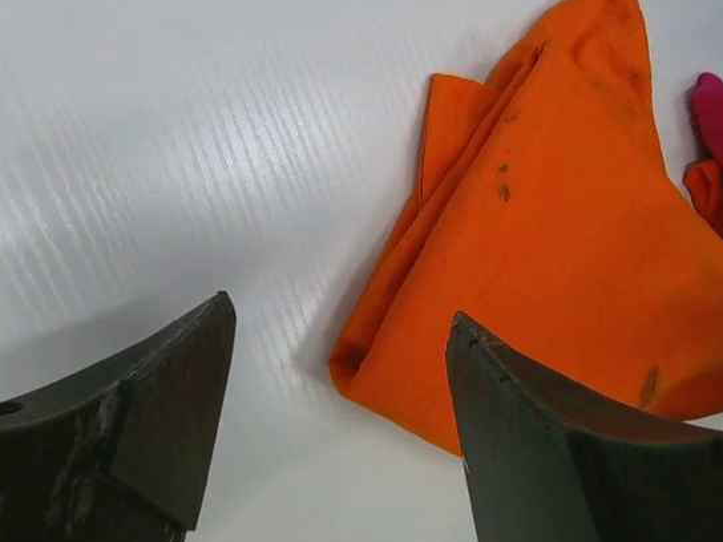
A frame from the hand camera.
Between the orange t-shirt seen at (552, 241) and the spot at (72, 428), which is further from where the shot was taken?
the orange t-shirt seen at (552, 241)

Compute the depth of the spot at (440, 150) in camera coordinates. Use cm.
about 22.4 centimetres

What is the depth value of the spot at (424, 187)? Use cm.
about 22.2 centimetres

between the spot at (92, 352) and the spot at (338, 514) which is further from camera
the spot at (338, 514)

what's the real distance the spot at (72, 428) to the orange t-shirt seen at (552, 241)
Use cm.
about 20.2 centimetres

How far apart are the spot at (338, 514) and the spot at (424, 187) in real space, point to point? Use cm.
about 14.3 centimetres

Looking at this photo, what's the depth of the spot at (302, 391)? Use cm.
about 20.7 centimetres

